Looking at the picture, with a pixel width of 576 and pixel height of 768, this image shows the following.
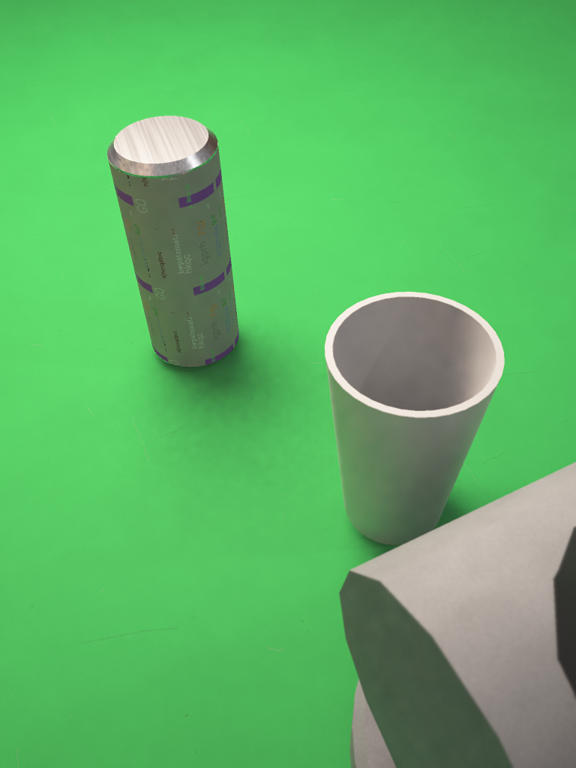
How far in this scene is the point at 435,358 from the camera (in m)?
0.316

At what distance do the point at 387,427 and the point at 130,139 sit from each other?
0.624ft

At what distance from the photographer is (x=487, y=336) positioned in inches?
11.21

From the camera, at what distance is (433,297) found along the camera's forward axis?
29.9cm

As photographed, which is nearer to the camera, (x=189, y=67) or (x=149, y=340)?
(x=149, y=340)

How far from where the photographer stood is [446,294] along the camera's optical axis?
18.21 inches

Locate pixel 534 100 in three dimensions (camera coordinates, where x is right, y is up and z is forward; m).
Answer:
(0.218, 0.252, 0.636)

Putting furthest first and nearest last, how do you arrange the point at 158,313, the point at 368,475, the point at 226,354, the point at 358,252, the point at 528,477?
the point at 358,252 > the point at 226,354 > the point at 158,313 > the point at 528,477 > the point at 368,475

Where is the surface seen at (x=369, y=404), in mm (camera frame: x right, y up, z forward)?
(30, -7, 260)

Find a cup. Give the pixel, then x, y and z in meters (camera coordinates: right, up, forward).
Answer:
(407, 373), at (0.055, 0.005, 0.328)

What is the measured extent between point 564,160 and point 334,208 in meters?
0.193

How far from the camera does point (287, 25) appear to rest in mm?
765

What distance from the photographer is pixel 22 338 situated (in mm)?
447

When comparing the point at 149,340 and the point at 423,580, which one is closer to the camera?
the point at 423,580

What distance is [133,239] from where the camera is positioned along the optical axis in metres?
0.362

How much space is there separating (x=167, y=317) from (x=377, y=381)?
0.422ft

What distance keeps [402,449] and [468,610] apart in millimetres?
115

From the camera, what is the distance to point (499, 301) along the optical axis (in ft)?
1.496
